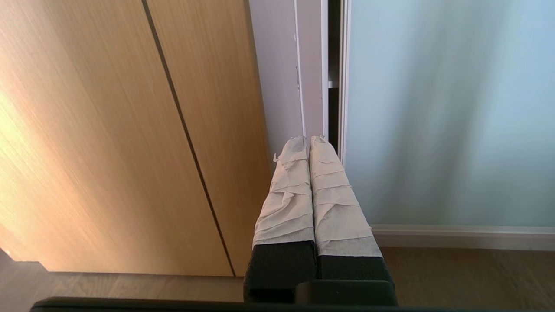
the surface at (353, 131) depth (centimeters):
74.8
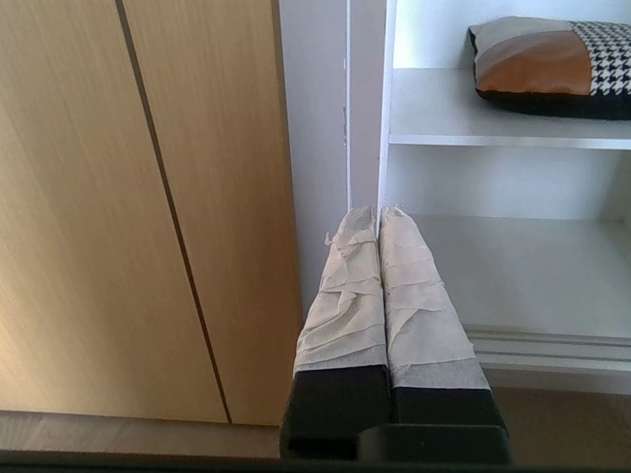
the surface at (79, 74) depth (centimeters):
51.3
